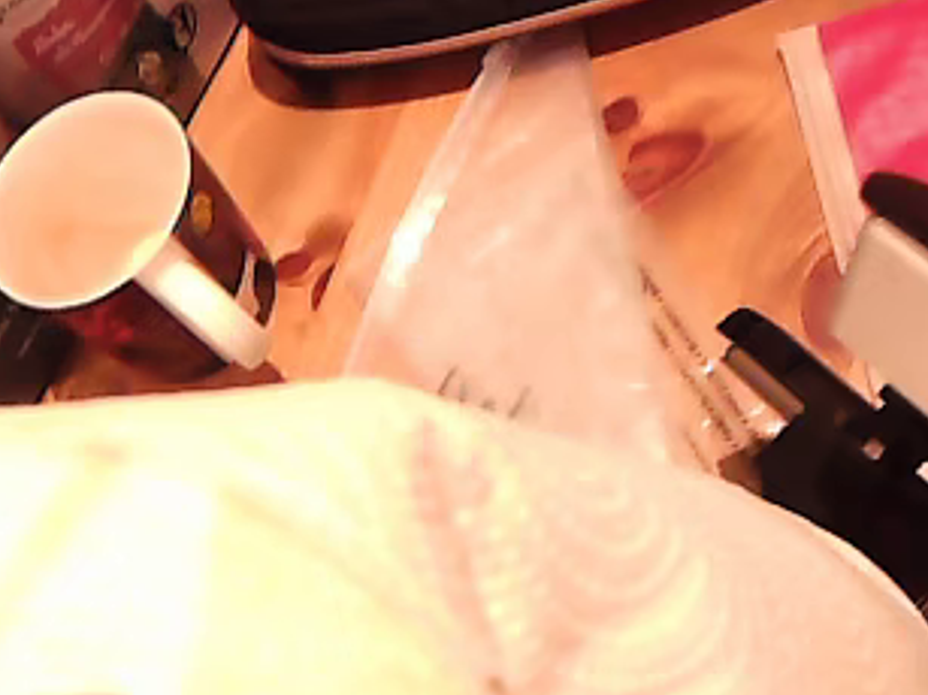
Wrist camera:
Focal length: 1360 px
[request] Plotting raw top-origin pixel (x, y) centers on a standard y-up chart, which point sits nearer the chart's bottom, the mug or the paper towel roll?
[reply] The mug.
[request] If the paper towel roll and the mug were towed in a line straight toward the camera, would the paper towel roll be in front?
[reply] Yes.
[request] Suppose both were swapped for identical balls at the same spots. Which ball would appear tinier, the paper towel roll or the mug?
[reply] The mug.
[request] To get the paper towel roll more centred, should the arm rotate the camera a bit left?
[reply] Yes.
